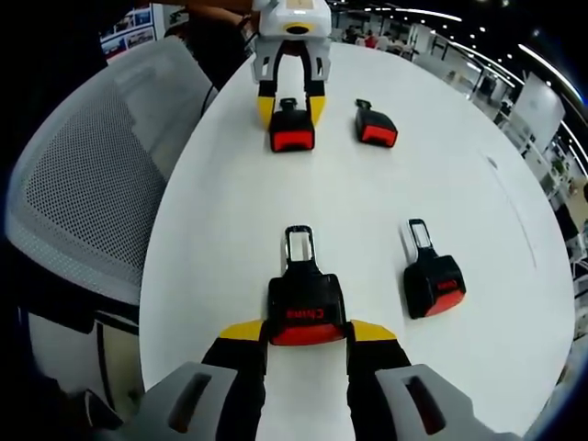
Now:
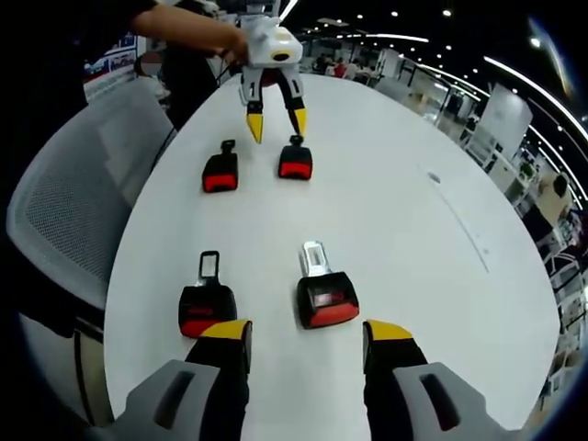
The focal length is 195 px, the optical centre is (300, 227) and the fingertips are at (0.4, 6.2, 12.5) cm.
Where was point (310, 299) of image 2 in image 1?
[428, 286]
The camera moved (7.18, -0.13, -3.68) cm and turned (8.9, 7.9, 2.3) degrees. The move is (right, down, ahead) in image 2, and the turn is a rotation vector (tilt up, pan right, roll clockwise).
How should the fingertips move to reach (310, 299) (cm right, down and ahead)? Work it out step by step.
Same point in image 1: (428, 286)
Lens distortion: too large to triangulate
Depth by eye ≈ 15.8 cm
Right of the camera ≈ 0.8 cm
Down from the camera ≈ 6.1 cm
From the fingertips = (right, down, depth) − fingertips = (0.8, 6.1, 15.8) − (0.4, 6.2, 12.5) = (0.4, -0.1, 3.3) cm
If I closed now, would that point be between the fingertips? no
